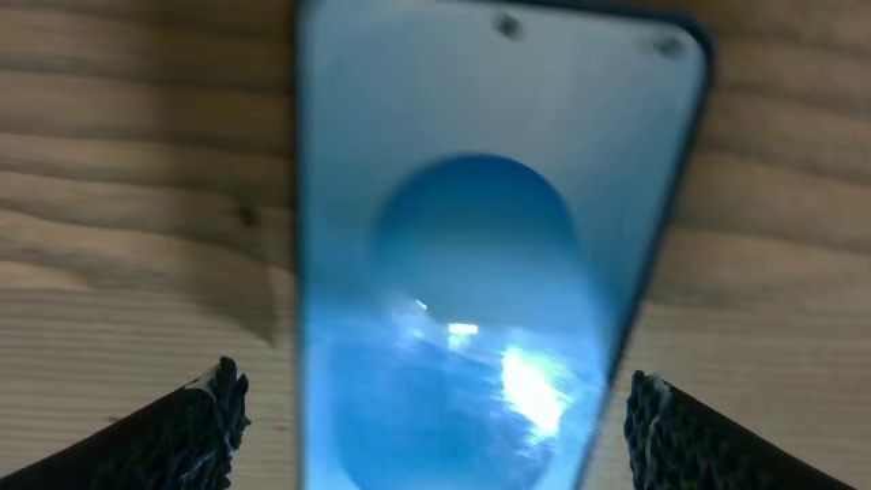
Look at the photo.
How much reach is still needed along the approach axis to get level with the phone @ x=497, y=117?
Approximately 2.2 cm.

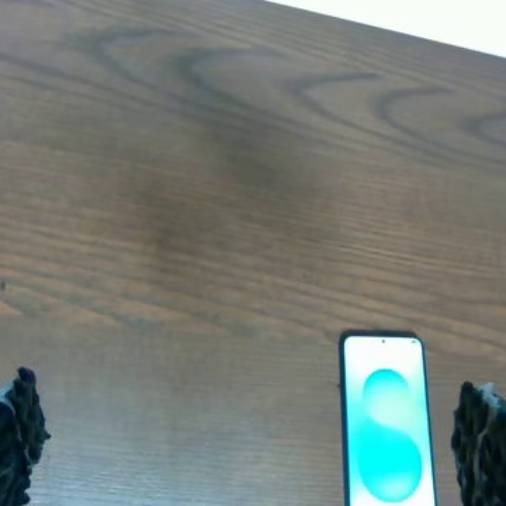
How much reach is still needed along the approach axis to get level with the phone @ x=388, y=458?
Approximately 18.5 cm.

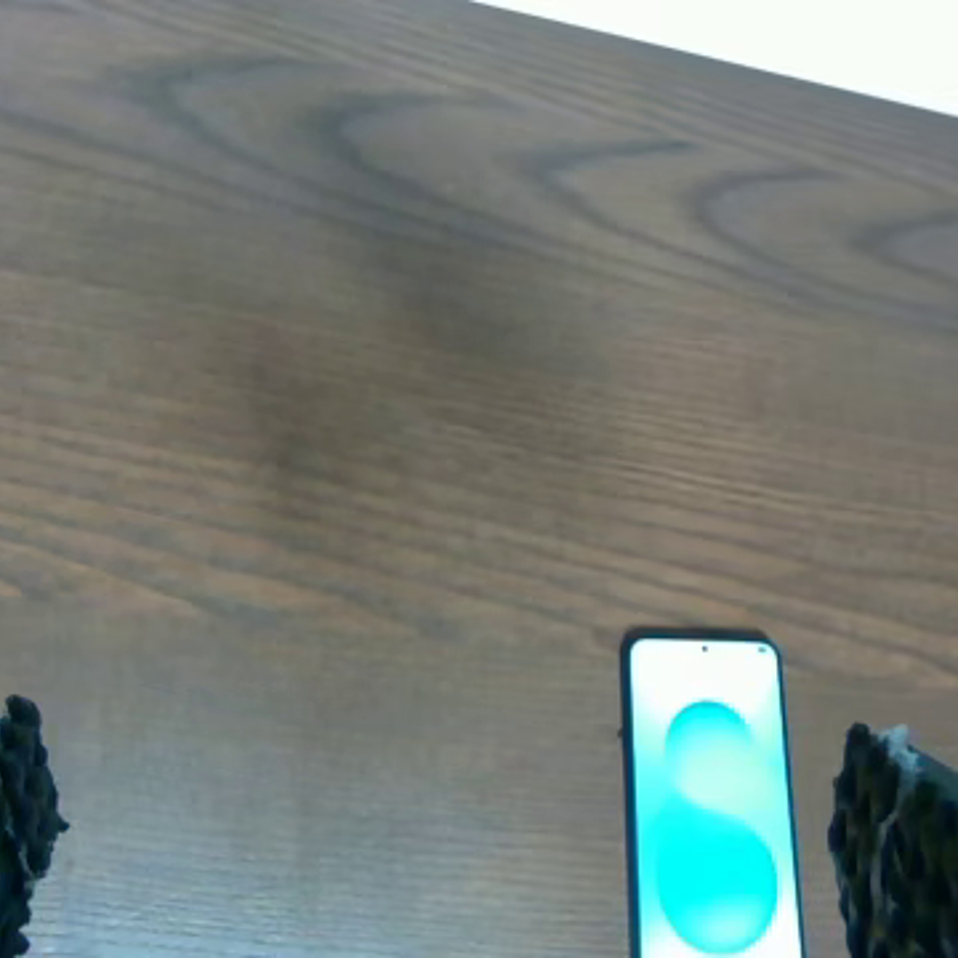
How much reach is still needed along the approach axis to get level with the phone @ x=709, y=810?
Approximately 20.1 cm.

